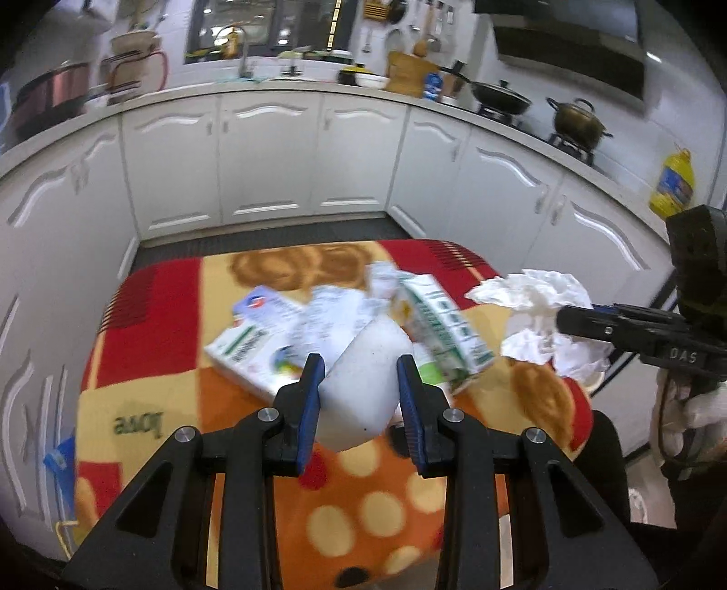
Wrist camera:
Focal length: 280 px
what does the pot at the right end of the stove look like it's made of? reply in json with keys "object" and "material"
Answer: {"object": "pot on the stove", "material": "metal"}
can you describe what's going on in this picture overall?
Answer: it's a kitchen with white cabinets curving around a table that has a bright cover and a small pile of boxes and wrappers on it. a black gripper in front has a smooth white object between its fingers, and another gripper on the right is holding something white and crumpled. there are pots and other kitchen things on the counter behind.
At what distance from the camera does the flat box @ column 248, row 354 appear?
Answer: 217 mm
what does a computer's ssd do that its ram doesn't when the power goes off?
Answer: keeps its data
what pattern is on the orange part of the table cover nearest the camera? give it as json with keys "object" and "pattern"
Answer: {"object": "orange part of the table cover", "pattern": "polka dots"}
